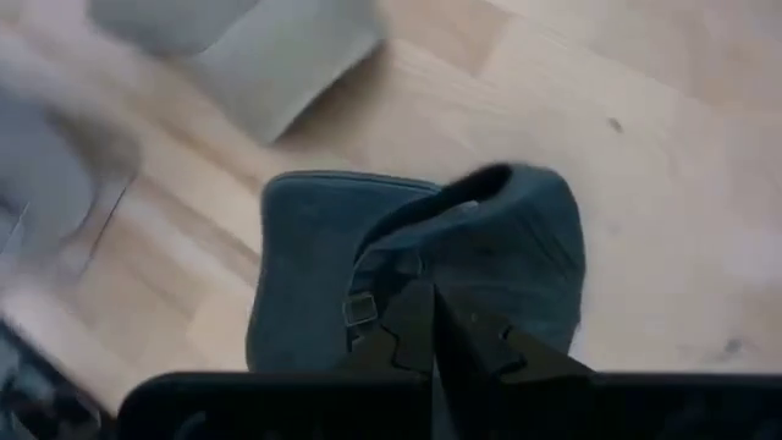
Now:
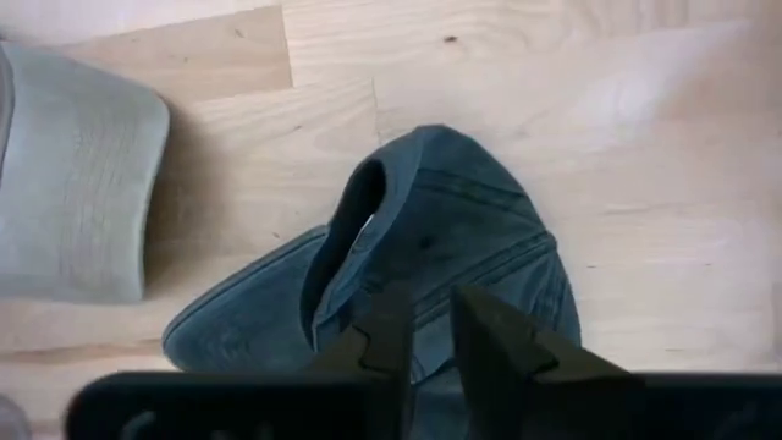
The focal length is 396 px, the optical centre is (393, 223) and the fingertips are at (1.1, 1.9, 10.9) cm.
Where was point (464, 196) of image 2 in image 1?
[537, 240]
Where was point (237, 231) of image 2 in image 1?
[361, 145]
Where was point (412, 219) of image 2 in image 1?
[488, 228]
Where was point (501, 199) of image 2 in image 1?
[562, 262]
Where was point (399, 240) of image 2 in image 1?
[469, 236]
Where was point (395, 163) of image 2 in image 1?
[517, 181]
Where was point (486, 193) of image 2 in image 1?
[555, 251]
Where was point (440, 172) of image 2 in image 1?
[534, 213]
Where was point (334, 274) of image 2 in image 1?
[413, 222]
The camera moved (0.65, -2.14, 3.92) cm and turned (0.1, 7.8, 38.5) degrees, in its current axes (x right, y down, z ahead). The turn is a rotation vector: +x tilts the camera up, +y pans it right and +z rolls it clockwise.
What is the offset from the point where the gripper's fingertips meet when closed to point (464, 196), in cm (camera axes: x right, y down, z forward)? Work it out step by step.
In image 1: (537, 240)
Lens distortion: small
Corrected for the turn = (537, 240) rotated by (-0.1, -7.8, -38.5) degrees = (463, 167)
Shift in y = 167 - 196 = -29 px
Pixels from centre = 167 - 223 = -56 px
Depth = (focal length × move down - pixels from centre × move ahead) / shift = (396 × (-2.14) - (-56) × 3.92) / (-29) = (-847.44 - (-219.52)) / (-29) = -627.92 / (-29) = 21.7 cm
Right of the camera = (x - centre x) × depth / focal length = (464 - 393) × 21.7 / 396 = 3.9 cm
Down from the camera = (y - centre y) × depth / focal length = (196 - 223) × 21.7 / 396 = -1.5 cm
From the fingertips = (right, down, depth) - fingertips = (3.9, -1.5, 21.7) - (1.1, 1.9, 10.9) = (2.8, -3.4, 10.8) cm
Between the fingers? no
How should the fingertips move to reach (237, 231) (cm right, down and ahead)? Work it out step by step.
In image 1: (361, 145)
Lens distortion: small
Corrected for the turn = (361, 145) rotated by (-0.1, -7.8, -38.5) degrees = (267, 199)
Shift in y = 199 - 231 = -32 px
Pixels from centre = 199 - 223 = -24 px
Depth = (focal length × move down - pixels from centre × move ahead) / shift = (396 × (-2.14) - (-24) × 3.92) / (-32) = (-847.44 - (-94.08)) / (-32) = -753.36 / (-32) = 23.5 cm
Right of the camera = (x - centre x) × depth / focal length = (237 - 393) × 23.5 / 396 = -9.3 cm
Down from the camera = (y - centre y) × depth / focal length = (231 - 223) × 23.5 / 396 = 0.5 cm
From the fingertips = (right, down, depth) - fingertips = (-9.3, 0.5, 23.5) - (1.1, 1.9, 10.9) = (-10.4, -1.4, 12.6) cm
Between the fingers? no
